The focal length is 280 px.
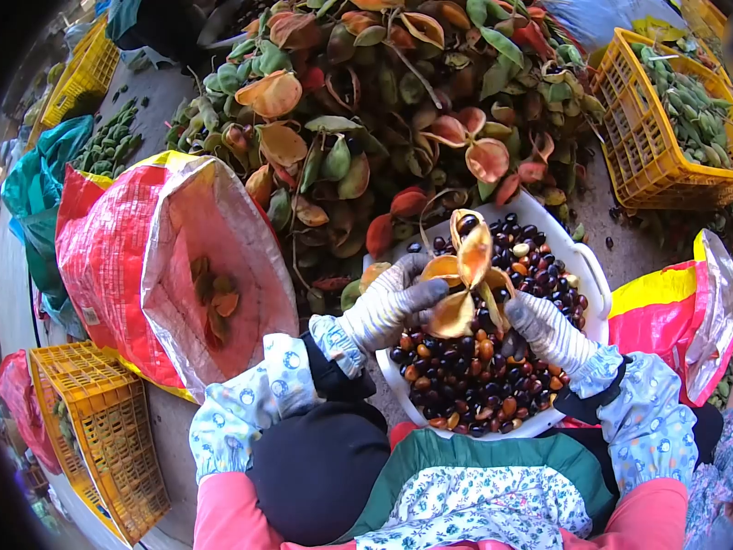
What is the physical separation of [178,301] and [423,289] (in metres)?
0.38

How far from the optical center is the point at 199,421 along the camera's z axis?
0.24 meters

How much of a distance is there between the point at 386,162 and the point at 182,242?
1.288 feet

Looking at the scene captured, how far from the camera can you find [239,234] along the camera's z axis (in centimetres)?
40.7

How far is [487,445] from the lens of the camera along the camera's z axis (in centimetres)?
30.5

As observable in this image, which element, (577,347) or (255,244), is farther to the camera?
(255,244)

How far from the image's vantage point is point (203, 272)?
519 millimetres

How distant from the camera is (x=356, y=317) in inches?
11.04

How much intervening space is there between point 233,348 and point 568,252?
70.5 centimetres

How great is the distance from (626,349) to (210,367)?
27.97 inches

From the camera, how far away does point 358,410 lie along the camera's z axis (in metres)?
0.31

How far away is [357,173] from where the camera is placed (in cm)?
41.4

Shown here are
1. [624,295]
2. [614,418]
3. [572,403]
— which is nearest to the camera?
[614,418]

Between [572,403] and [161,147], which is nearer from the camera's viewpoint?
[572,403]

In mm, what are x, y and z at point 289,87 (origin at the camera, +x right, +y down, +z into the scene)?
(-118, -265, 328)

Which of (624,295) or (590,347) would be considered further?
(624,295)

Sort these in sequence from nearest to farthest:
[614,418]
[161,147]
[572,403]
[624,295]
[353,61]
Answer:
[614,418], [572,403], [353,61], [624,295], [161,147]

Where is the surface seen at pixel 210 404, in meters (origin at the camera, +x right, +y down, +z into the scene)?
(-0.166, 0.133, 0.239)

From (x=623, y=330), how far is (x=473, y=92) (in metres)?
0.53

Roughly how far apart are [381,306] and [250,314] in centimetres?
35.9

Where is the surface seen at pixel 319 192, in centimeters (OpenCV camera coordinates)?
(-8.0, -13.5, 44.9)

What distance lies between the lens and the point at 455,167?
1.636ft

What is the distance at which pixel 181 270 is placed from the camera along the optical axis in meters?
0.41
